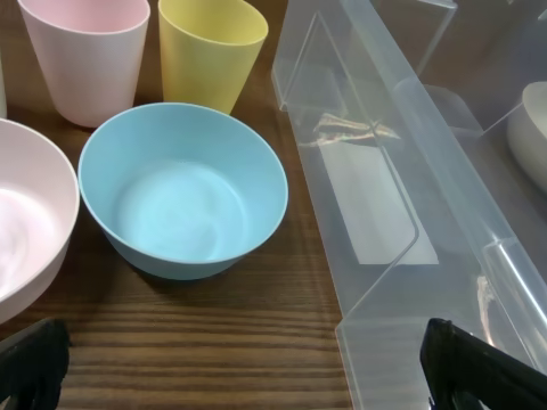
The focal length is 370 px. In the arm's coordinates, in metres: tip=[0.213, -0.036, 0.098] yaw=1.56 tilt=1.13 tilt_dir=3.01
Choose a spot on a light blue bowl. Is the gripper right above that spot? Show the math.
Light blue bowl: pixel (184, 180)
Spot straight below the gripper: (186, 408)
Offset right in the picture ≈ -0.018 m
Offset up in the picture ≈ 0.145 m
Picture right, in the arm's axes = (cos(yaw), sin(yaw)) = (cos(1.56), sin(1.56)) = (0.011, 1.000)
Picture up, in the arm's axes = (-sin(yaw), cos(yaw)) = (-1.000, 0.011)
Move = offset right × picture right + offset up × picture up = -0.018 × (0.011, 1.000) + 0.145 × (-1.000, 0.011) = (-0.145, -0.016) m
Goal = tip + move = (0.213, -0.036) + (-0.145, -0.016) = (0.068, -0.052) m
Distance to move = √((-0.145)² + (-0.016)²) = 0.146 m
Lined up (within 0.02 m)? 0.146 ≥ 0.02, so no
